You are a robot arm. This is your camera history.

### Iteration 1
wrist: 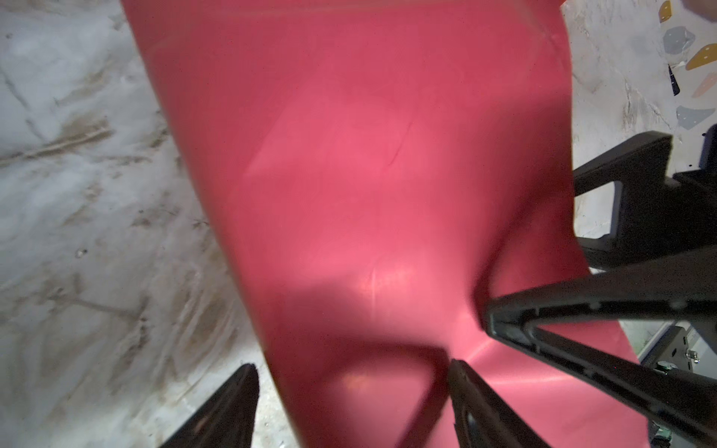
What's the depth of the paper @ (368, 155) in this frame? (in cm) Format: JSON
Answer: {"result_cm": 8.4}

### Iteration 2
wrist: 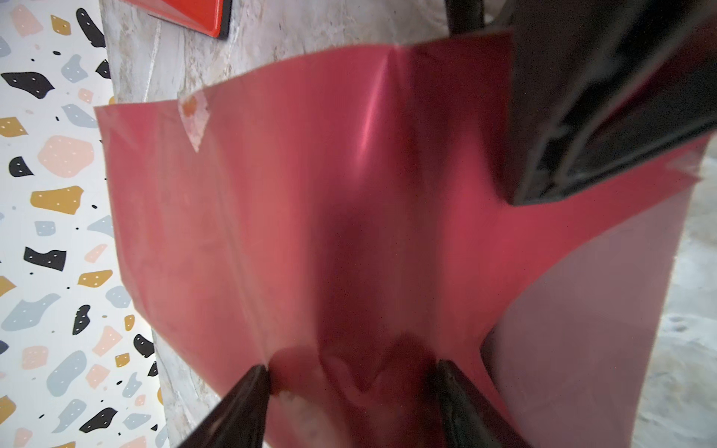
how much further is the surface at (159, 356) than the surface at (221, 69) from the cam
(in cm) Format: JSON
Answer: {"result_cm": 22.5}
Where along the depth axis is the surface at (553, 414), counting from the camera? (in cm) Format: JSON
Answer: {"result_cm": 10.9}
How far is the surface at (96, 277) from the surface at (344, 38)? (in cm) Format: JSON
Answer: {"result_cm": 53.4}
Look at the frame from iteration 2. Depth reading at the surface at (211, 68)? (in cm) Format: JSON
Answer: {"result_cm": 22.2}
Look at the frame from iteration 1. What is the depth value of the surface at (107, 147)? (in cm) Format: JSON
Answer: {"result_cm": 11.8}
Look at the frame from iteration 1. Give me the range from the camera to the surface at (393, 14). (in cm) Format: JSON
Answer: {"result_cm": 8.5}
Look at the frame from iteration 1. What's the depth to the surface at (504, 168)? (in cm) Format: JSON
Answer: {"result_cm": 10.2}
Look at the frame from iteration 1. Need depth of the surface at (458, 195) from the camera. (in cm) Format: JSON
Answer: {"result_cm": 9.6}
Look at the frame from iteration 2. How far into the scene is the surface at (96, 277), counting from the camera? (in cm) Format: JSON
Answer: {"result_cm": 41.9}
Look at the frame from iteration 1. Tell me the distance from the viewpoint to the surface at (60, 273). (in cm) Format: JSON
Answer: {"result_cm": 11.0}
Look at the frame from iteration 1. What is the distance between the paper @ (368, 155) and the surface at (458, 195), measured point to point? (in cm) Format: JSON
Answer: {"result_cm": 3.8}
